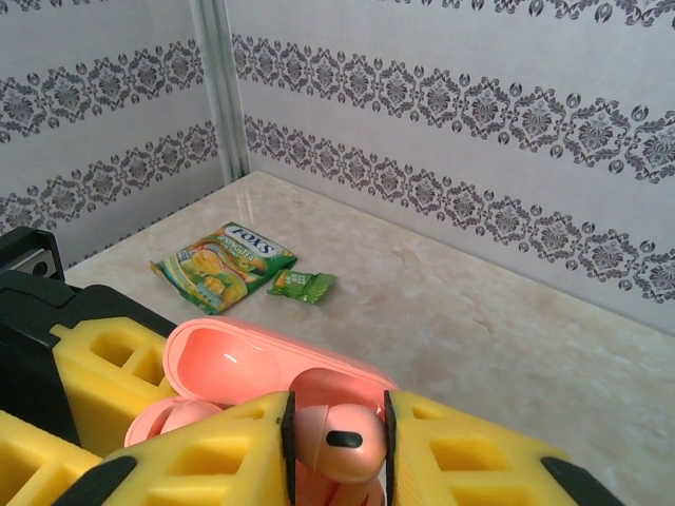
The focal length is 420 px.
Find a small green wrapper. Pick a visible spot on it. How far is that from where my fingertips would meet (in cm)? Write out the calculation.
Where the fingertips would meet: pixel (340, 414), depth: about 9.3 cm
Small green wrapper: pixel (303, 283), depth: about 52.4 cm
Ahead = object depth - fingertip depth = 52.4 - 9.3 = 43.1 cm
Right of the fingertips: about -4.4 cm
Down from the fingertips: about -0.3 cm
Distance = sqrt(ahead^2 + right^2 + down^2) = sqrt(43.1^2 + (-4.4)^2 + (-0.3)^2) = 43.3 cm
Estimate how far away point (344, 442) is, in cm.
8.2
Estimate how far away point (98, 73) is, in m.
0.570
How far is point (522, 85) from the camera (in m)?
0.444
